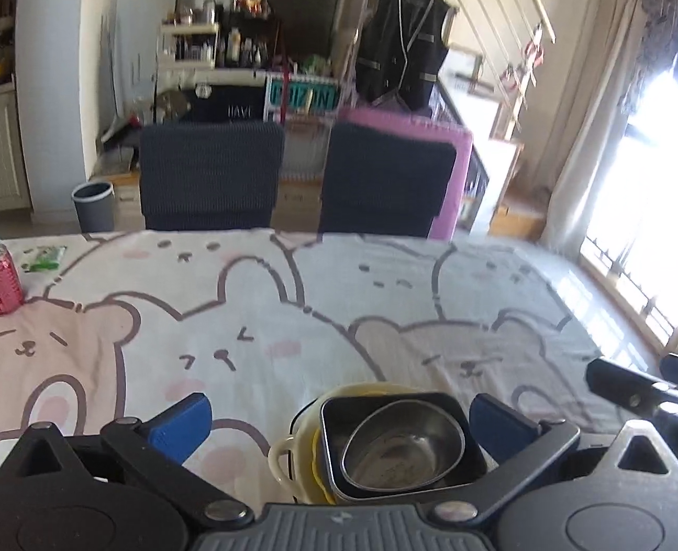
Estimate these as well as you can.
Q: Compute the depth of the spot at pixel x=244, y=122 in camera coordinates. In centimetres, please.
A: 95.8 centimetres
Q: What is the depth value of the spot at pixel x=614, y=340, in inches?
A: 76.0 inches
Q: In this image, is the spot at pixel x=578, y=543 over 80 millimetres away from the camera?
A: nope
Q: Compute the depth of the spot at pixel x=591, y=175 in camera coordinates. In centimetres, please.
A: 234.5 centimetres
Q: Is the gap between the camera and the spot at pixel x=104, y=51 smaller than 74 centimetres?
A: nope
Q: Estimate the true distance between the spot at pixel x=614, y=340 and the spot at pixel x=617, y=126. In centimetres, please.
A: 154.3 centimetres
